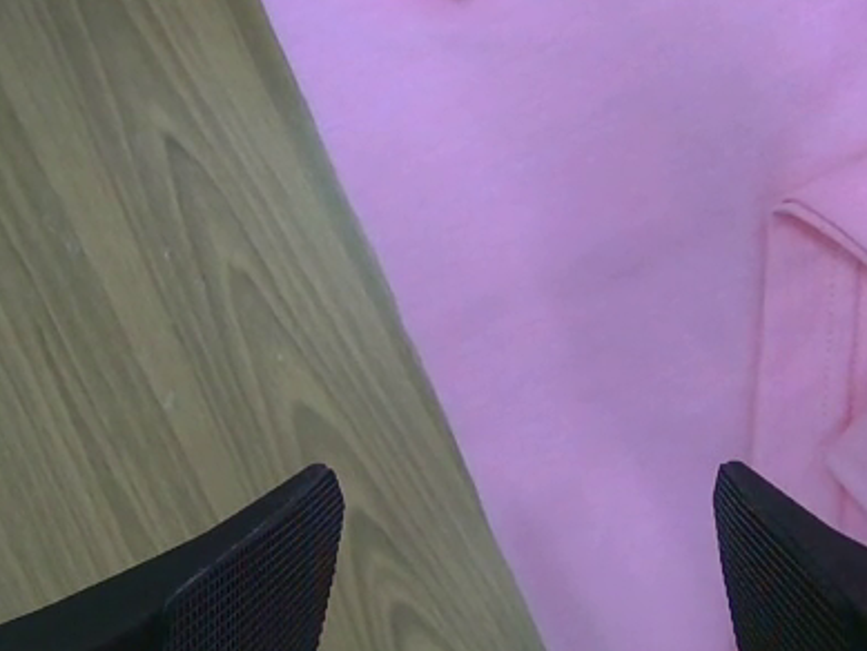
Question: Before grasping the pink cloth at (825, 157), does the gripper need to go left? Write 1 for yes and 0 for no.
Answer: 0

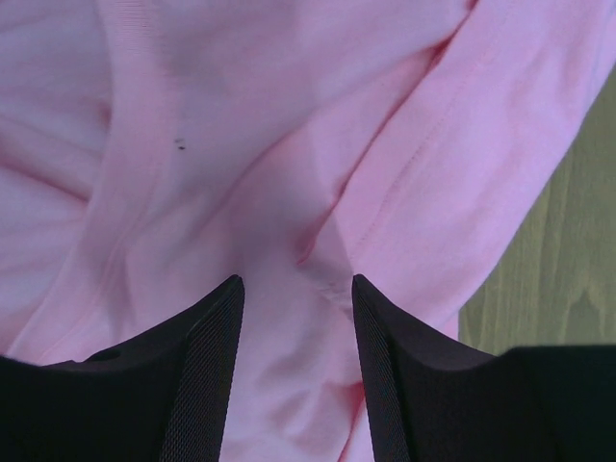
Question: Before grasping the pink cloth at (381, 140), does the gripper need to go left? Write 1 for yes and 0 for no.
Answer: 0

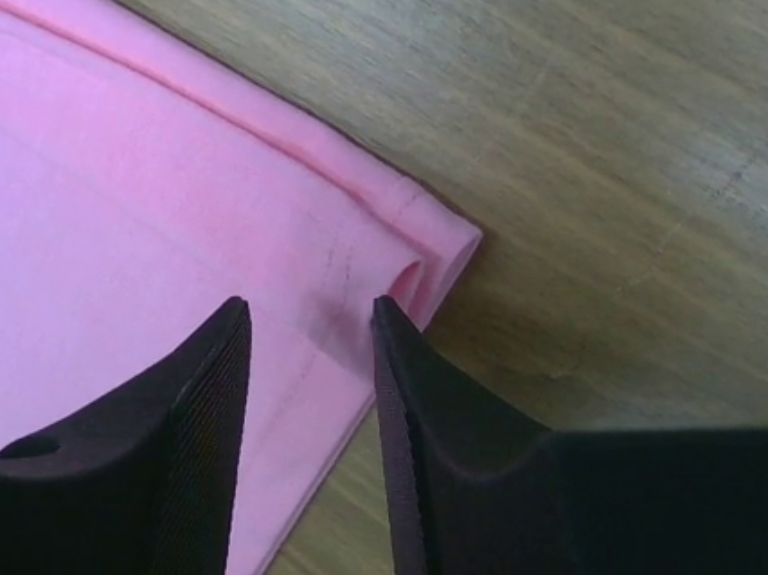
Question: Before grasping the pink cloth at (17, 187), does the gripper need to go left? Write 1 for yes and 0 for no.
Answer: 1

